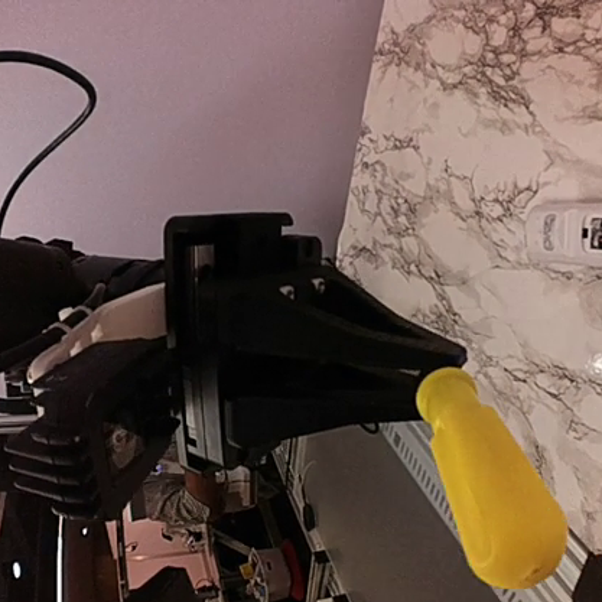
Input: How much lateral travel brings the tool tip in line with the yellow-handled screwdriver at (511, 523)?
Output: Roughly 20 mm to the right for the yellow-handled screwdriver at (511, 523).
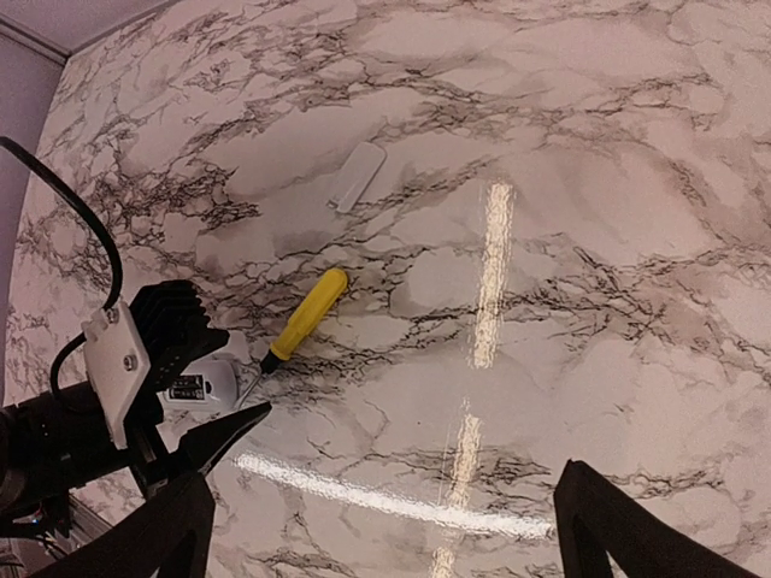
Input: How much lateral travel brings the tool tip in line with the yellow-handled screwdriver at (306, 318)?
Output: Roughly 53 mm to the left for the yellow-handled screwdriver at (306, 318).
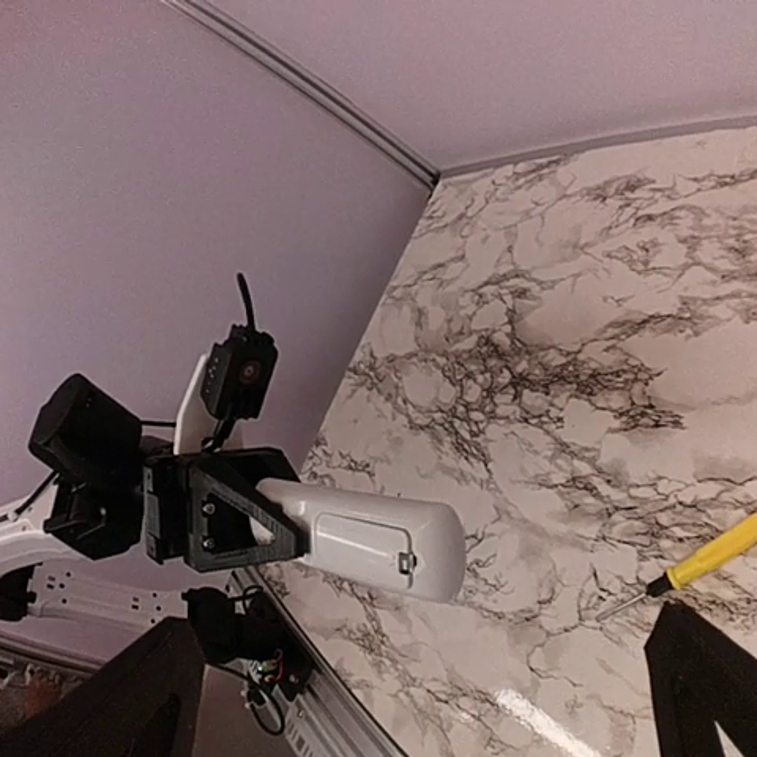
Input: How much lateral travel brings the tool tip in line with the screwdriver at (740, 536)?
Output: Roughly 218 mm to the right for the screwdriver at (740, 536).
